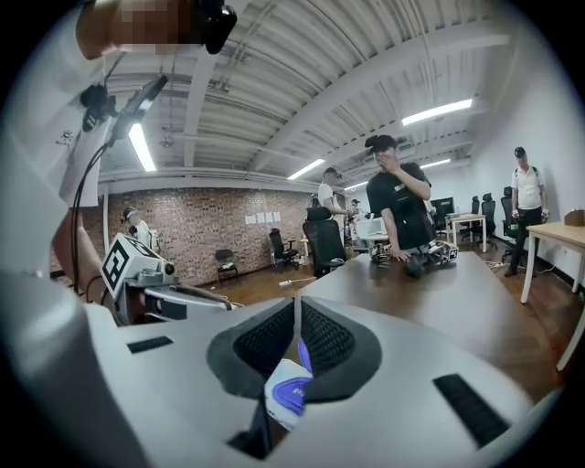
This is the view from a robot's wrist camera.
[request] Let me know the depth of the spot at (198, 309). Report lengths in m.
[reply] 0.12m
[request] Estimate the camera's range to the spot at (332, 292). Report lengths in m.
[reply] 0.54m
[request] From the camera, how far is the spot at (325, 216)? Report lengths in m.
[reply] 1.59m
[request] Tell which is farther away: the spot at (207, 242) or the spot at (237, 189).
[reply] The spot at (237, 189)
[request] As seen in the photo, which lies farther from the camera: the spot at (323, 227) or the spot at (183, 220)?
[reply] The spot at (183, 220)
